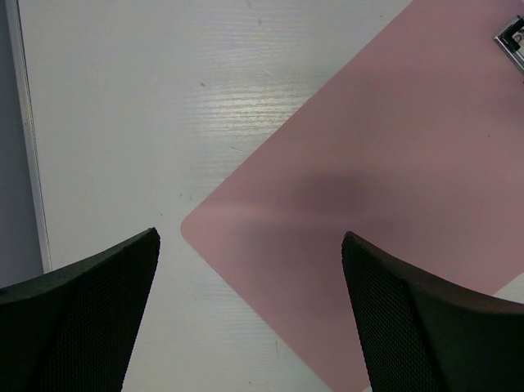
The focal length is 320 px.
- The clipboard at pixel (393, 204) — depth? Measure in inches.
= 10.0
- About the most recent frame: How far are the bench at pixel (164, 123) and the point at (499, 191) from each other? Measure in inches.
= 10.6
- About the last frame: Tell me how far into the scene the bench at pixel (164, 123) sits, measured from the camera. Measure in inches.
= 10.4
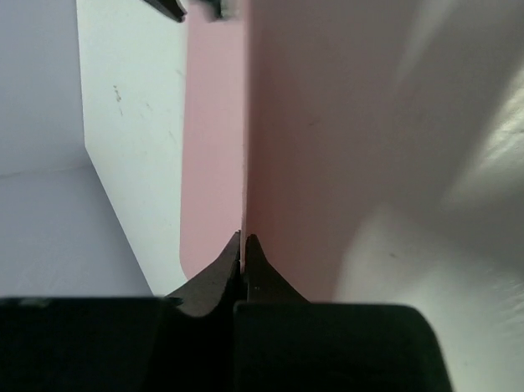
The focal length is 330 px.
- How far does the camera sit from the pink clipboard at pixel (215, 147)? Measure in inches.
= 10.0
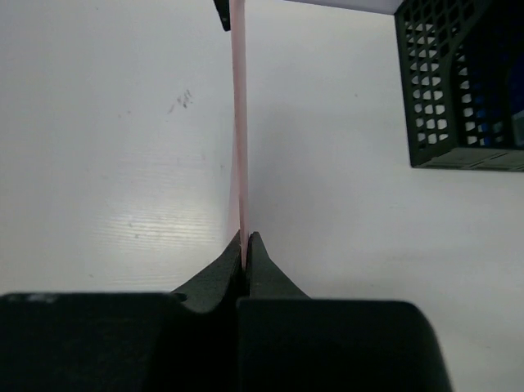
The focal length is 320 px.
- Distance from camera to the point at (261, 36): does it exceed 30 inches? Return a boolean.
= False
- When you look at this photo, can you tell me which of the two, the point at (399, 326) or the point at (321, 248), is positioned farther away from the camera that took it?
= point at (321, 248)
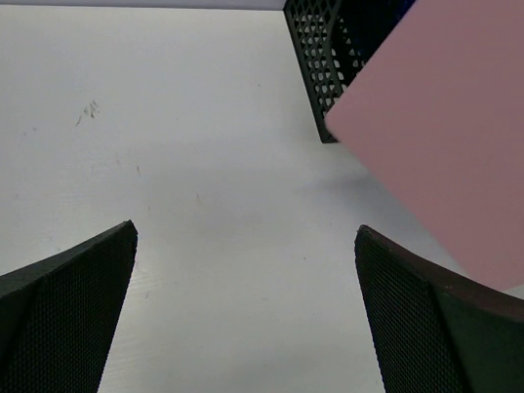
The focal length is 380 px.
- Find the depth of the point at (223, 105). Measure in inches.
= 21.8
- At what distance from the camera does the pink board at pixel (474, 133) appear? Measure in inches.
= 10.8
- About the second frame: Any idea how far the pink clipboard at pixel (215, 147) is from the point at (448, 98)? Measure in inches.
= 6.8
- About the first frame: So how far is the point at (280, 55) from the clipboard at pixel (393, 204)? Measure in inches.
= 5.8
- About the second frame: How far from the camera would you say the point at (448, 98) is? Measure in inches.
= 4.6
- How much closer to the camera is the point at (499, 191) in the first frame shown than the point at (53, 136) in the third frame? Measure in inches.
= 5.6
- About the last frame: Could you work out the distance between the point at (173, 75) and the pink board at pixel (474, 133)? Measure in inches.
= 16.3
